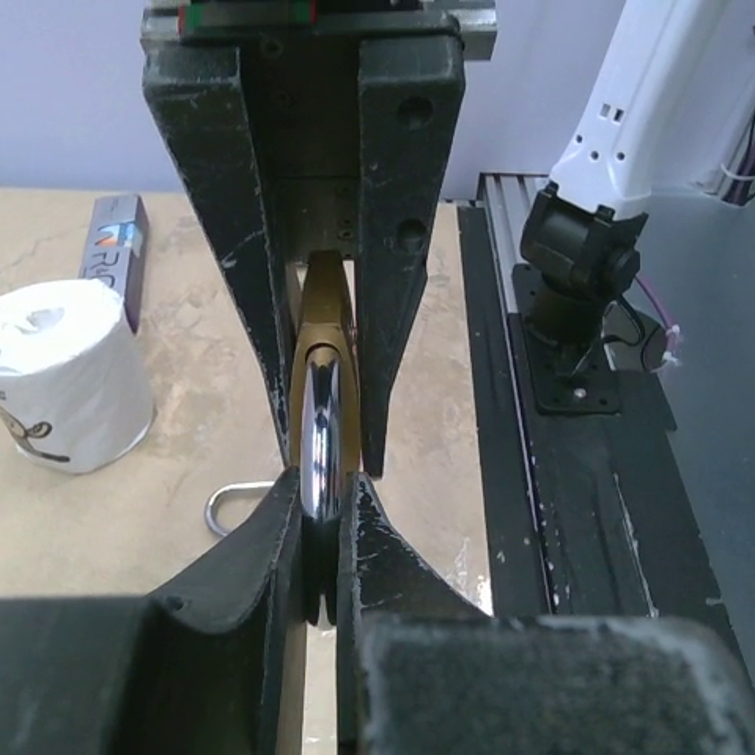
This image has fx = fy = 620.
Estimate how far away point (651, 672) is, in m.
0.032
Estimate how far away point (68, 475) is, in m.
0.472
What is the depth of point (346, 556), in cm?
9.2
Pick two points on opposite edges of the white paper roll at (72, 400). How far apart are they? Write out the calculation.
Physical size ≈ 14.4 cm
Edges: (25, 287), (100, 466)
Size in pixels = √((100 - 25)² + (466 - 287)²) = 194 px
